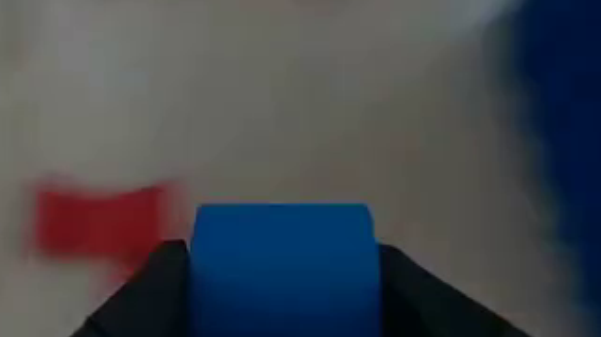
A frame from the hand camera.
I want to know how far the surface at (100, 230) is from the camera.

roughly 26.7 cm

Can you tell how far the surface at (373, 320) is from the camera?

roughly 9.1 cm

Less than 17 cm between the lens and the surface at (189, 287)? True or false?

true

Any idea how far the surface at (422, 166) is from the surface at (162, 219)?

roughly 14.0 cm

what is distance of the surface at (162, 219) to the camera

roughly 27.6 cm

